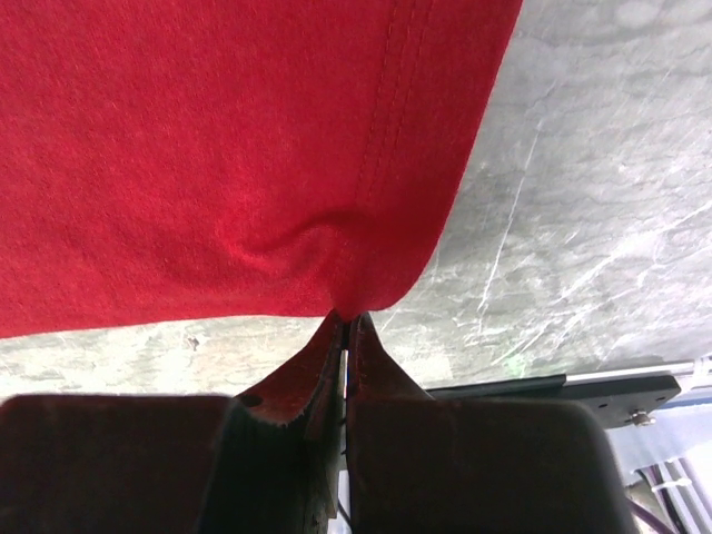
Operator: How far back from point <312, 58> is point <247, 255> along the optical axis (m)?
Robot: Just about 0.040 metres.
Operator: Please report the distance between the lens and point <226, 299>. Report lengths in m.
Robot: 0.148 metres.
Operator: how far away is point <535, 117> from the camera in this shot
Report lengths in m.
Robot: Roughly 0.113 metres from the viewpoint.
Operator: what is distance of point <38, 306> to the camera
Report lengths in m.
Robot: I'd estimate 0.140 metres.
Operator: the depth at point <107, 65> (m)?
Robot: 0.090 metres, roughly.
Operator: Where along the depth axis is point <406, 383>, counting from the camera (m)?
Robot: Its depth is about 0.086 metres.
